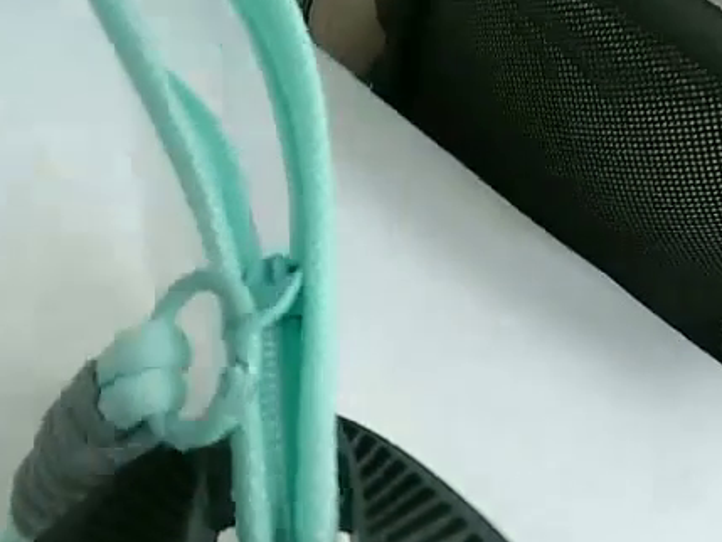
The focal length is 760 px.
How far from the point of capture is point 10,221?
362mm

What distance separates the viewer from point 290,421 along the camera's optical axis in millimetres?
115

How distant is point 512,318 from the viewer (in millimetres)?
448

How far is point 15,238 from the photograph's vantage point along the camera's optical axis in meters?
0.36

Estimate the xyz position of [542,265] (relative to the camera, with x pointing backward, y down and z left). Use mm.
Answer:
(-494, -3, -116)

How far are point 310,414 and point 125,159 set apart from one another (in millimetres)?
340

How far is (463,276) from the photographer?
18.00 inches

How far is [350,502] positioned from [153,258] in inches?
11.45

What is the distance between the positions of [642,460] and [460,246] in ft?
0.52

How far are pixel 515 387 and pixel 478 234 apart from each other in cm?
11.7

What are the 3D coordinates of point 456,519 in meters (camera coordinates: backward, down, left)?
(-0.102, 0.034, -0.013)

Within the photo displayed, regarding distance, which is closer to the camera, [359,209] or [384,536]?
[384,536]

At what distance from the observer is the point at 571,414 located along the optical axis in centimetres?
41.3

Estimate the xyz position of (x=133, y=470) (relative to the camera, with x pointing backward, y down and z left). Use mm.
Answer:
(-111, 30, 34)

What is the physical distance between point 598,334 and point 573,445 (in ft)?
0.31

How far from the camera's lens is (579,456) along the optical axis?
395mm

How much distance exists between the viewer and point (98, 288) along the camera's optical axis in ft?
1.16

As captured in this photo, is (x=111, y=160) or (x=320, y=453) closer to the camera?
(x=320, y=453)

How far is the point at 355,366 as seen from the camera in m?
0.38

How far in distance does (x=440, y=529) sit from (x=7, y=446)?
24.3 centimetres
